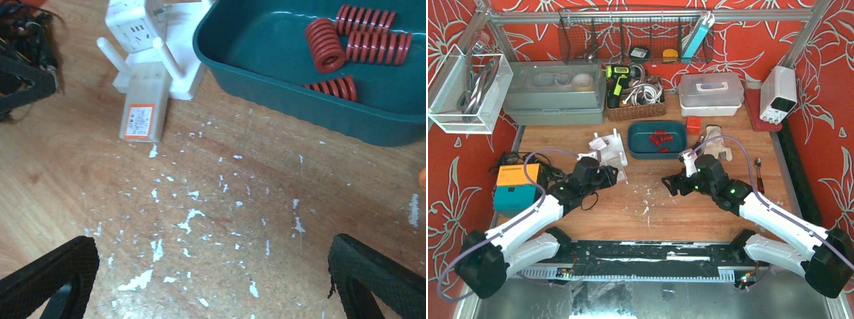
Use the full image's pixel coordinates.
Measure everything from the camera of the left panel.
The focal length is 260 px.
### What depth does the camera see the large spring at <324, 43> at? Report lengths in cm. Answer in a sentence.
The large spring at <324, 43> sits 25.9 cm from the camera.

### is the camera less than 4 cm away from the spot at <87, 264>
no

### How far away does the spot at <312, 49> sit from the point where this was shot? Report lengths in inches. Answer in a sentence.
Along the camera's viewing axis, the spot at <312, 49> is 10.7 in out.

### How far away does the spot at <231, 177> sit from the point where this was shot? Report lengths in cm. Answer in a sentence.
The spot at <231, 177> sits 26.1 cm from the camera.

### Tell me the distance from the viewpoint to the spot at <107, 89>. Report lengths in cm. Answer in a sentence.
The spot at <107, 89> has a depth from the camera of 37.4 cm.

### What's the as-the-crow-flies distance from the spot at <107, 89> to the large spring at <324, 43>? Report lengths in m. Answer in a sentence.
A straight line from the spot at <107, 89> to the large spring at <324, 43> would be 0.290 m long.

